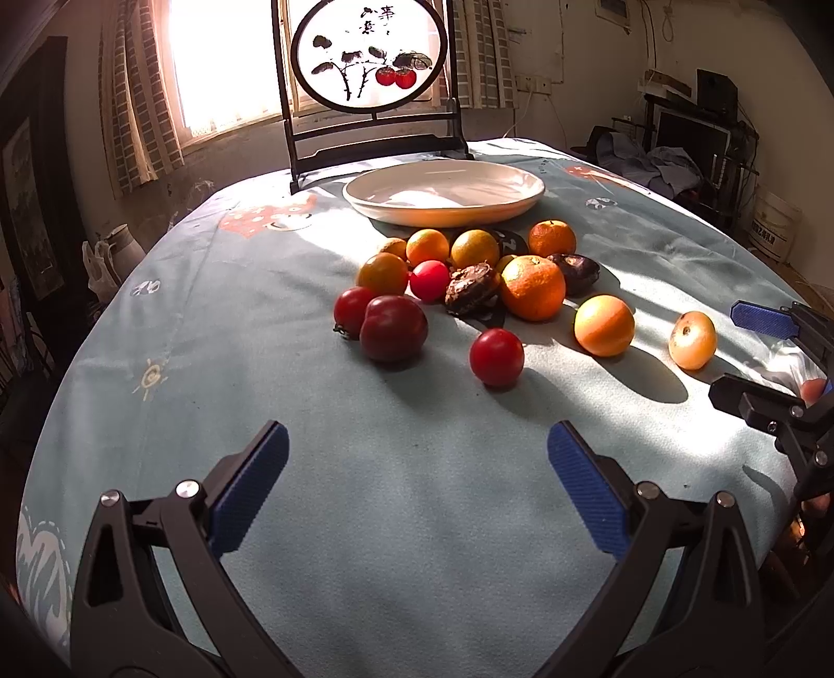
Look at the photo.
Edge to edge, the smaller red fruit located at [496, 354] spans 3 cm.
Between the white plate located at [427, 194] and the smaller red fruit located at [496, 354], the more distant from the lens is the white plate.
